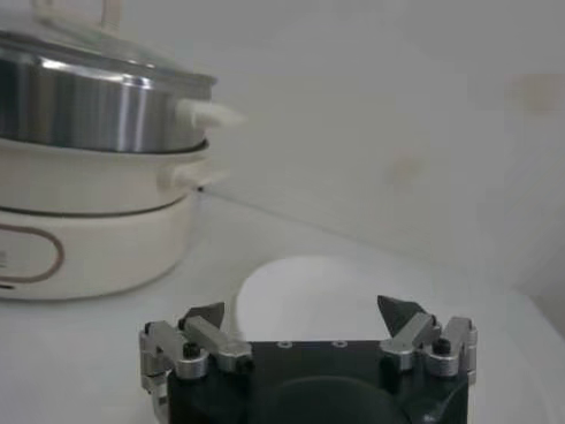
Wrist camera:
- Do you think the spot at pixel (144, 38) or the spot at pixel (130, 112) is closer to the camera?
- The spot at pixel (130, 112).
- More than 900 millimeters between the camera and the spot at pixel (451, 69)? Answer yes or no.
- No.
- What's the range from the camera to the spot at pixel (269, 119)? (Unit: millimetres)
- Around 682 millimeters.
